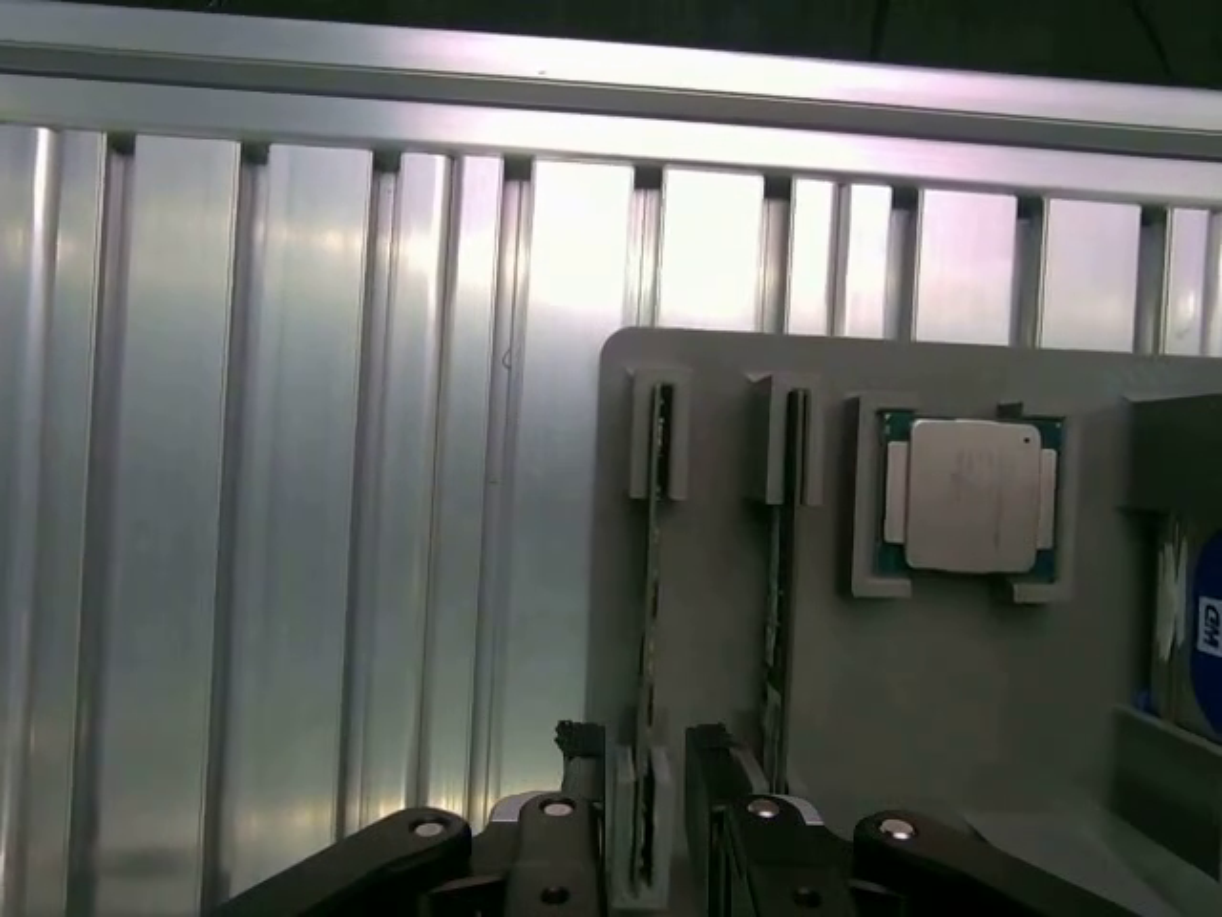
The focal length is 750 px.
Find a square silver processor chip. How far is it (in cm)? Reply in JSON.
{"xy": [974, 469], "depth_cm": 21.1}
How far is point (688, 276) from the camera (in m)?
0.23
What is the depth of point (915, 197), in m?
0.23
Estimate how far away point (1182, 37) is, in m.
1.14
